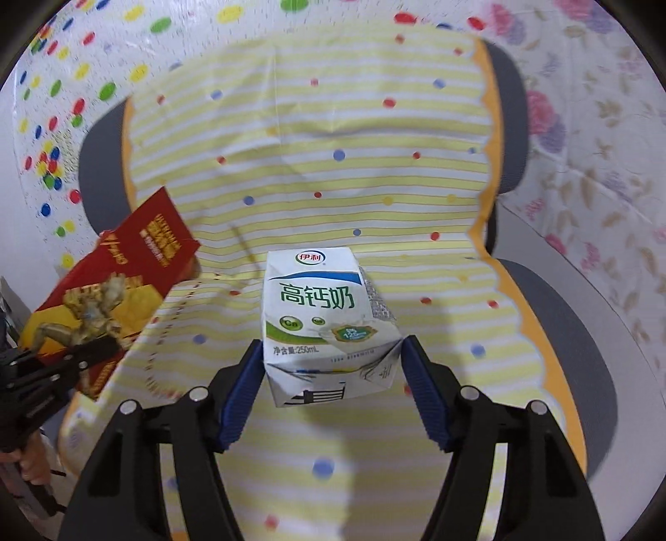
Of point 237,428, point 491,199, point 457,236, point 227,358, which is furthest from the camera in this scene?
point 457,236

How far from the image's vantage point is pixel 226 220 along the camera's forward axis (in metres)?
0.336

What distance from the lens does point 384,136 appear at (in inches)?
10.85

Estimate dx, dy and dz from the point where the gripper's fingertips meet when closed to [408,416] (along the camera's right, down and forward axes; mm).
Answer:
(58, 69, 45)

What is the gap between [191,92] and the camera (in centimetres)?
24.0

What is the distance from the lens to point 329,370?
0.346ft

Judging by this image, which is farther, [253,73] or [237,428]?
[253,73]

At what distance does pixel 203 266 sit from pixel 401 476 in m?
0.408

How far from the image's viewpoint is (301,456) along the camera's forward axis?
0.154m

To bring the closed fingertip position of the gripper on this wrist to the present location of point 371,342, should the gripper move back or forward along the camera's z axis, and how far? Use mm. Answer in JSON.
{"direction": "back", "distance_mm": 20}

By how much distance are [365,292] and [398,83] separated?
277mm

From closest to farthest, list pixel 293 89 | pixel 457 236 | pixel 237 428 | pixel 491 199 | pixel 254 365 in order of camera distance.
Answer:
pixel 237 428, pixel 254 365, pixel 293 89, pixel 491 199, pixel 457 236

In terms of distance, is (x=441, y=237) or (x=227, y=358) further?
(x=441, y=237)

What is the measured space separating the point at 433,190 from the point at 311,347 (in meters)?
0.292

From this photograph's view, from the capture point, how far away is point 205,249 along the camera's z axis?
37.2 cm

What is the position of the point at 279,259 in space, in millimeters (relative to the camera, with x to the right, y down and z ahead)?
(-33, -14, 161)

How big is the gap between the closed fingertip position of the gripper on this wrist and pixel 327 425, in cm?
8.7

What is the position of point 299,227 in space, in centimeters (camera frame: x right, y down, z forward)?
(-4.7, -7.6, 35.7)

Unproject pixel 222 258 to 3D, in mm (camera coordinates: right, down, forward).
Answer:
(-171, -35, 372)

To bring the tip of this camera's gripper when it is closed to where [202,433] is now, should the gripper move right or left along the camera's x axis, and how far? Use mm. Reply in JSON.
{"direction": "left", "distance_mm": 38}

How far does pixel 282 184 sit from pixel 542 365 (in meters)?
0.363

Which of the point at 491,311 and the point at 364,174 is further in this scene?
the point at 364,174

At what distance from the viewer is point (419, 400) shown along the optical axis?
0.288 feet

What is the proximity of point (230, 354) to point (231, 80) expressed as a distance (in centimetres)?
33.2

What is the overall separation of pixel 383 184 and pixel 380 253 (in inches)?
3.87

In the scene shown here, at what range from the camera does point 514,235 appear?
527 mm

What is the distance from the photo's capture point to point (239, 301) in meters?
0.308
